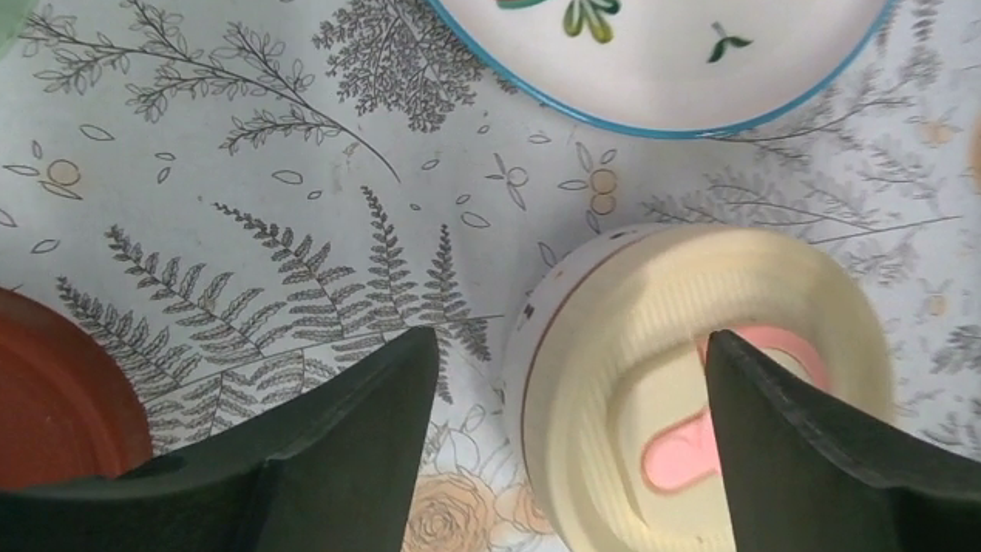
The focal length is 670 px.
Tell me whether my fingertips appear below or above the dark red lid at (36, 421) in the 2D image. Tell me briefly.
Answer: The fingertips appear above the dark red lid at (36, 421) in the 2D image.
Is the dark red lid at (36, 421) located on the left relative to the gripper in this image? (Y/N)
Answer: Y
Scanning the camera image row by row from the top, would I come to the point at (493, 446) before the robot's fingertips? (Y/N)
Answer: N.
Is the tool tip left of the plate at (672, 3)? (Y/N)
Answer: Y
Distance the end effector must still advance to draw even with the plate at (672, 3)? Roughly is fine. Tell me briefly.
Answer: About 135 mm, forward only.
